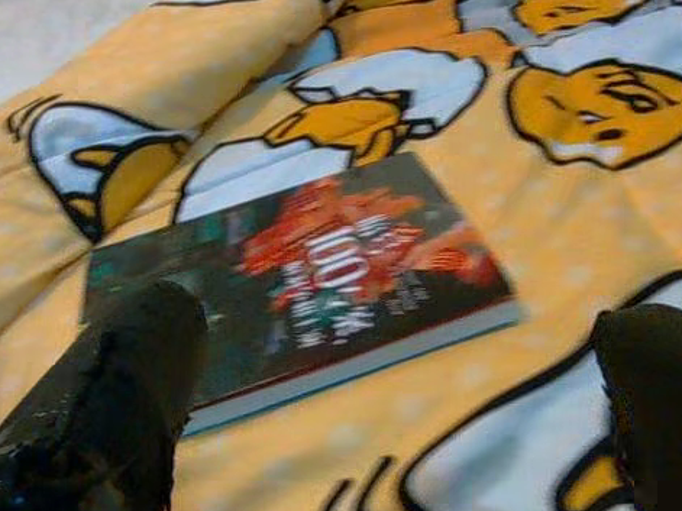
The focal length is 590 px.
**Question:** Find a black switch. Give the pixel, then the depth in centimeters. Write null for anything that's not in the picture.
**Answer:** null

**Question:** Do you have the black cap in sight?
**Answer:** No.

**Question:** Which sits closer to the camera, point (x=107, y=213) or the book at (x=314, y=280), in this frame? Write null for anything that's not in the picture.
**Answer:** book at (x=314, y=280)

